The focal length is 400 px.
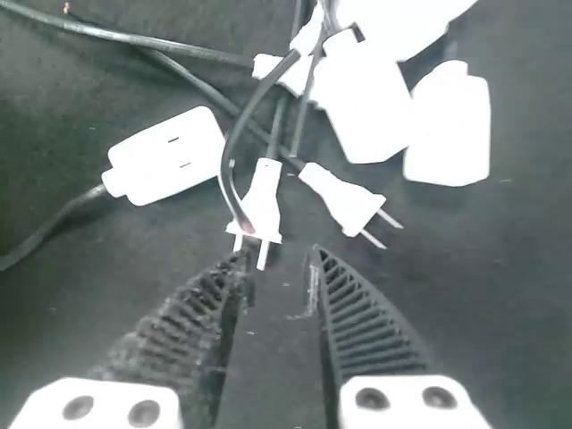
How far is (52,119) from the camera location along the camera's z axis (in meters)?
0.191

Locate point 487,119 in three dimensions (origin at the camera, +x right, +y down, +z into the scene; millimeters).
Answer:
(102, -44, 202)

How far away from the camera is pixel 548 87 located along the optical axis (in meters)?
0.203

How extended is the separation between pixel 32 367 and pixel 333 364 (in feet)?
0.588

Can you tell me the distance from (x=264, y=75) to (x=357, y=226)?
0.082 metres

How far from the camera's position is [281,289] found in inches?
7.96

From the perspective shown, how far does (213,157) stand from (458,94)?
114mm

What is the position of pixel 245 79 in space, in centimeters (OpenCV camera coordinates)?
(-1.7, -6.2, 19.5)

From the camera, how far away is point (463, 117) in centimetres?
18.2

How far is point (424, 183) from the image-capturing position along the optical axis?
0.664ft

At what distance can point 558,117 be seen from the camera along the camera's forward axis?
204 mm

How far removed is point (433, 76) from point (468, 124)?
0.091 ft

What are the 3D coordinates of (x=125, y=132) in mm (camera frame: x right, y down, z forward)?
(-74, -36, 194)

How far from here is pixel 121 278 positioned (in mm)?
198

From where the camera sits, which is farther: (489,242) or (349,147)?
(489,242)

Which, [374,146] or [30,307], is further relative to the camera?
[30,307]

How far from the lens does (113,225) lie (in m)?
0.196

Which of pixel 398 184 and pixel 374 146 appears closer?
pixel 374 146

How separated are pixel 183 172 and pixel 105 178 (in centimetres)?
3.5

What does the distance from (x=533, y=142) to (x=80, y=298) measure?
23.6cm

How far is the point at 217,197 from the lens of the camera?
19.8 centimetres
